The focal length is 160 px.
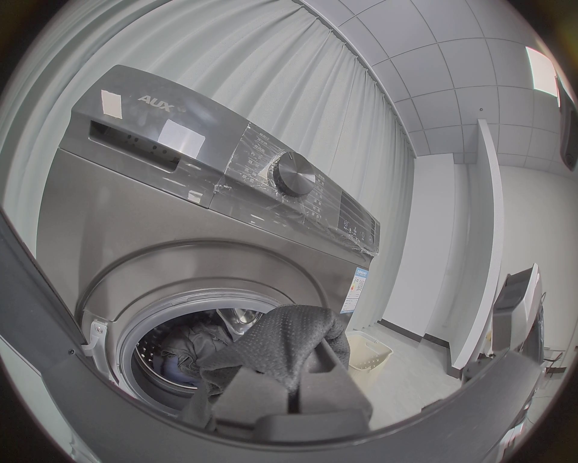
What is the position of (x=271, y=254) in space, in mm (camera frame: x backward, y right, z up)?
(-211, -24, -33)

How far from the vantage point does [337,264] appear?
282mm

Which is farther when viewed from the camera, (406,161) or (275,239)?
(406,161)

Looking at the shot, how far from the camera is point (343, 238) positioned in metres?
0.271

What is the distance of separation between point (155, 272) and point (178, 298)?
0.133 ft

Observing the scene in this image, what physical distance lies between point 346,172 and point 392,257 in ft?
4.538

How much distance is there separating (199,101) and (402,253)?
2.625 m

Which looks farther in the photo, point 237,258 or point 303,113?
point 303,113

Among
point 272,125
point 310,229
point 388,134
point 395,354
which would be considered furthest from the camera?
point 388,134

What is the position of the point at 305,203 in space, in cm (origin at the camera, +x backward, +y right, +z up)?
(-21.7, 2.4, 3.7)

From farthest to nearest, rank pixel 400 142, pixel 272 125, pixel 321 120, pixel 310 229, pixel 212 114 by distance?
pixel 400 142, pixel 321 120, pixel 272 125, pixel 310 229, pixel 212 114

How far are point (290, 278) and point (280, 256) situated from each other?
0.151 ft

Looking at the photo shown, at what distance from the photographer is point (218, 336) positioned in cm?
37.8

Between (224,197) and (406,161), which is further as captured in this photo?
(406,161)

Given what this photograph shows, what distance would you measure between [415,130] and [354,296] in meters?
2.849

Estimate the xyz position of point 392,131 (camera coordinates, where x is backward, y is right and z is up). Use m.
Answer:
(-1.566, 1.330, 1.264)

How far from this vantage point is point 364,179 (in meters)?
1.155

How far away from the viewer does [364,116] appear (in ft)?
3.811

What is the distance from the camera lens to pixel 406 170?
190.5 centimetres

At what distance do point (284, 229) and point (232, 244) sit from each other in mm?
69

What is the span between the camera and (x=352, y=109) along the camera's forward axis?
1.061m

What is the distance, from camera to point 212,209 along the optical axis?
15.8 cm

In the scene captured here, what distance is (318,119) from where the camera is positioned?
86.5 centimetres
